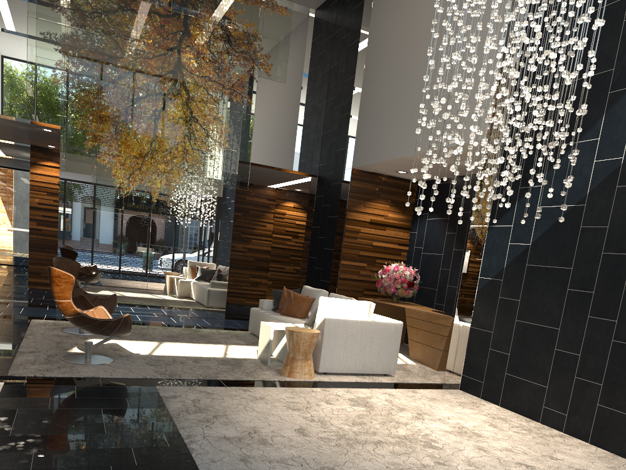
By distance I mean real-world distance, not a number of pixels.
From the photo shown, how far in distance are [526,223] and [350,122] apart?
15.1 ft

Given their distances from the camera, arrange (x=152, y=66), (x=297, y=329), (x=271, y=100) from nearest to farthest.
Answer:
(x=297, y=329)
(x=152, y=66)
(x=271, y=100)

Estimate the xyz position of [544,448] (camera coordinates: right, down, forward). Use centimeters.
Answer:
(188, 169, 411)

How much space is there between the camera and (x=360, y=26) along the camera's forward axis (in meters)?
9.77

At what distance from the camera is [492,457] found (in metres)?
3.75

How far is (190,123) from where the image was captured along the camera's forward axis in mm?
8769

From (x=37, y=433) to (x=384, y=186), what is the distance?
23.9 feet

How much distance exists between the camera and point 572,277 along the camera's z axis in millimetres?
4943

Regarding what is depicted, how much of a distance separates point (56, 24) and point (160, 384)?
5.61 meters

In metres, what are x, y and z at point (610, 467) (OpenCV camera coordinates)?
(2.26, 1.72, 3.80)

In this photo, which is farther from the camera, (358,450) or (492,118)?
(492,118)

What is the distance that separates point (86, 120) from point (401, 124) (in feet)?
14.4

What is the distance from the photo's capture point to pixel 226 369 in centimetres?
566

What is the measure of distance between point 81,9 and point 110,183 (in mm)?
2229

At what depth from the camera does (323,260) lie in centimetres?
989

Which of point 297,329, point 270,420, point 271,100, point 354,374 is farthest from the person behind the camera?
point 271,100

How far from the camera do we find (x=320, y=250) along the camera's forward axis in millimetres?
10081

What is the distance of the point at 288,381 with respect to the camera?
5.47 meters

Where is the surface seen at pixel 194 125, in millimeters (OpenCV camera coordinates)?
(-1792, -1596, 8787)

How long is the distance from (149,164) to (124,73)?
1228 mm

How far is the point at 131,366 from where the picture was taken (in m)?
5.31

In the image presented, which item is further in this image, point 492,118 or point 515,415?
point 515,415

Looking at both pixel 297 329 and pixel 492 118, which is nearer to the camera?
pixel 492 118
